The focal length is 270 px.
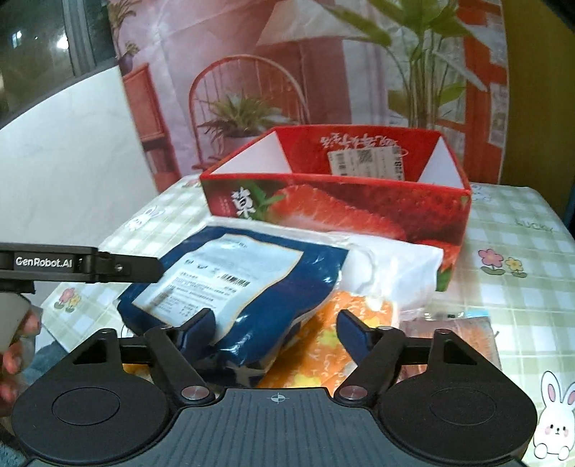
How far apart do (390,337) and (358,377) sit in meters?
0.03

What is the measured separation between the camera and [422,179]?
0.40m

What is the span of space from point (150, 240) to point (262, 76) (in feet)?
1.69

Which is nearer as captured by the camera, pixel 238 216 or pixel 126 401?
pixel 126 401

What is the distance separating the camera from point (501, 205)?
0.38 metres

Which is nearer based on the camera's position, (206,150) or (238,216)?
(238,216)

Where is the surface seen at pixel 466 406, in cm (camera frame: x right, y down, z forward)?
(4.4, 3.6, 4.3)

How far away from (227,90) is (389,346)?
0.81 m

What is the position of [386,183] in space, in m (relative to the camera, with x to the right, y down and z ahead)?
(0.099, -0.061, 0.226)

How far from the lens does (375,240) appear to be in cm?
24.1

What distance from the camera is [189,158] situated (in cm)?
92.9

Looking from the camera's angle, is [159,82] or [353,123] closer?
[353,123]

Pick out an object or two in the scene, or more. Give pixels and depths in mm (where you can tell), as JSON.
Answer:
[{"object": "printed backdrop", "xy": [222, 54], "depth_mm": 610}, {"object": "dark window", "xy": [39, 40]}]

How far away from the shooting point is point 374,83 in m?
0.51

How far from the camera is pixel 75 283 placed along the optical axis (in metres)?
0.42

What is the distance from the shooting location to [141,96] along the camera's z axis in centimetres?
82.4

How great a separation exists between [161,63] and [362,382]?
1.03 meters

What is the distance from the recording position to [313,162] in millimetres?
486
